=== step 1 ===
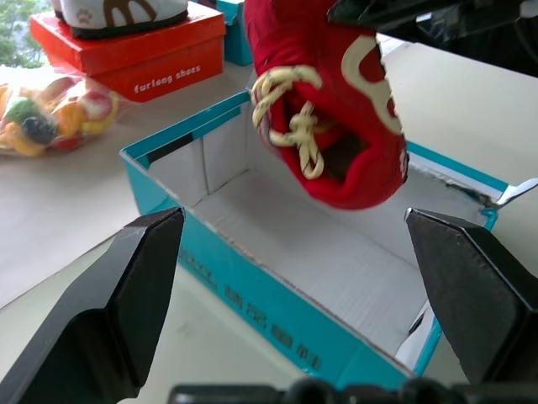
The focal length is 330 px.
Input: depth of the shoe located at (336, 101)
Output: 5.8 in.
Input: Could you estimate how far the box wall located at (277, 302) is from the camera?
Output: 6.5 in.
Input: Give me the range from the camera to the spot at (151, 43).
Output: 14.1 in.
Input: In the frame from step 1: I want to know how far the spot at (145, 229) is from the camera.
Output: 3.0 in.
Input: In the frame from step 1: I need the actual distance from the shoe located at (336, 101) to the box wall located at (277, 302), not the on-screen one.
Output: 3.9 in.
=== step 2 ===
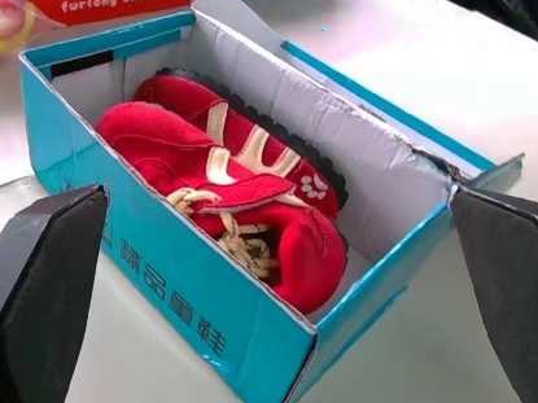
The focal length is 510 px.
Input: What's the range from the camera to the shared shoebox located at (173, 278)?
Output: 8.8 in.
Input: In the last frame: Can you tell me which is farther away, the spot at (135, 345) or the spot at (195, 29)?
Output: The spot at (195, 29).
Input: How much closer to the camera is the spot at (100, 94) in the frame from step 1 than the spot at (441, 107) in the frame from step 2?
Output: 5.9 in.
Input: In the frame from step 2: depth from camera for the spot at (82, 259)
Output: 3.4 in.
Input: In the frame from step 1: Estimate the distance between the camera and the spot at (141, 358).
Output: 2.7 in.
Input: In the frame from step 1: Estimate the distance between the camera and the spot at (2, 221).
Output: 10.5 in.
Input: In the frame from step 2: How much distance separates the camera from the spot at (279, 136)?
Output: 11.4 in.
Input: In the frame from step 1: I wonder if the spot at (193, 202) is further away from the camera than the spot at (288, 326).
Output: Yes.
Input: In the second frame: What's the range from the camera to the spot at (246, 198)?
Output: 8.8 in.
